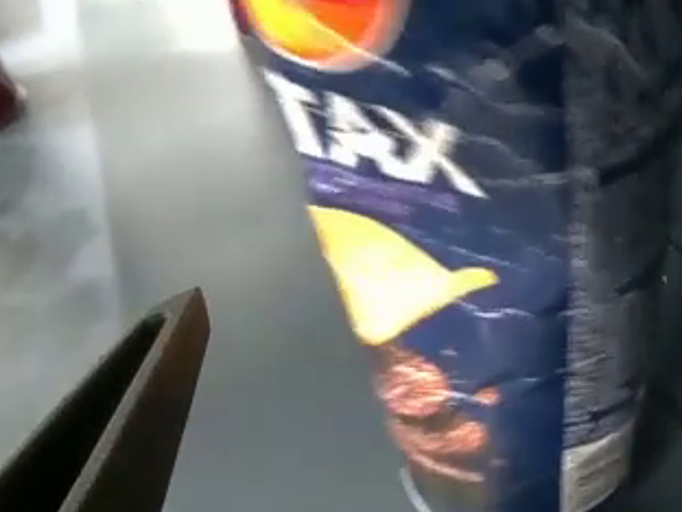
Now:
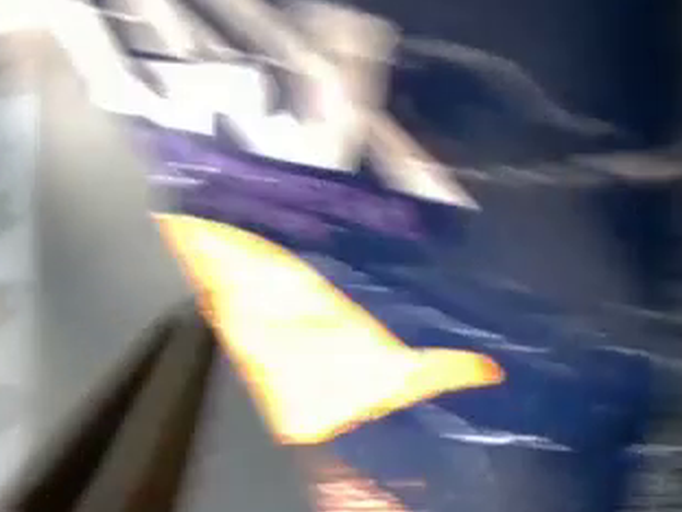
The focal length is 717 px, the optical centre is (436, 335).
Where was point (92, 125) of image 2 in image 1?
[149, 149]
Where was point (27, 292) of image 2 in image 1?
[115, 284]
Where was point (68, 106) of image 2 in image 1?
[125, 132]
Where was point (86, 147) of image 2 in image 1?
[146, 167]
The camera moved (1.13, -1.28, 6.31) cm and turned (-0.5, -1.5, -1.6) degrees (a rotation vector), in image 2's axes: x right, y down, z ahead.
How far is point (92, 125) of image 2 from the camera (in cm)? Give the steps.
In image 1: (149, 149)
Lens distortion: small
With the camera's turn undone = (149, 149) rotated by (0.5, 1.5, 1.6) degrees = (175, 137)
Parallax in x = 175 - 92 = 83 px
Pixels from centre = 175 - 436 = -261 px
Depth = (focal length * move right - pixels from centre * move ahead) / parallax = (717 * 1.13 - (-261) * 6.31) / 83 = (810.21 - (-1646.91)) / 83 = 2457.12 / 83 = 29.6 cm
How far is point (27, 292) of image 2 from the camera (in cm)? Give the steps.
In image 1: (115, 284)
Lens distortion: small
With the camera's turn undone = (115, 284) rotated by (0.5, 1.5, 1.6) degrees = (139, 270)
Parallax in x = 139 - 27 = 112 px
Pixels from centre = 139 - 436 = -297 px
Depth = (focal length * move right - pixels from centre * move ahead) / parallax = (717 * 1.13 - (-297) * 6.31) / 112 = (810.21 - (-1874.07)) / 112 = 2684.28 / 112 = 24.0 cm
